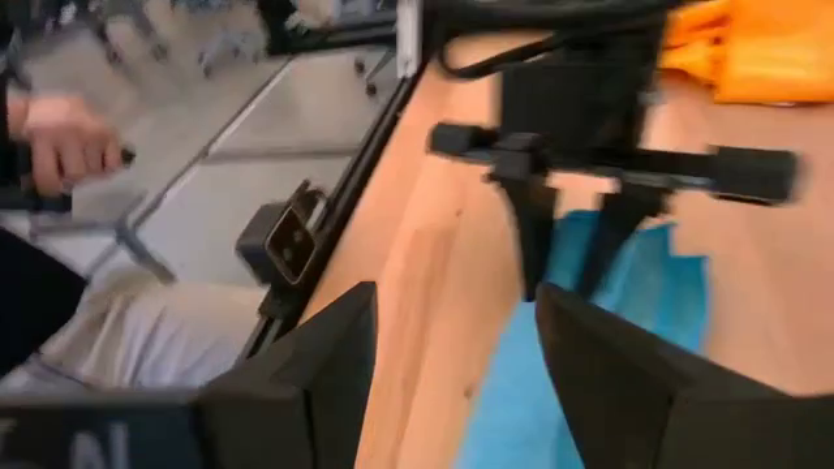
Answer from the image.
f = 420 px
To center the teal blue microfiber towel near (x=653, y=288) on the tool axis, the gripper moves 13.0 cm right and 6.1 cm down.
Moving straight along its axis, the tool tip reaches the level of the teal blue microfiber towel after 12.5 cm.
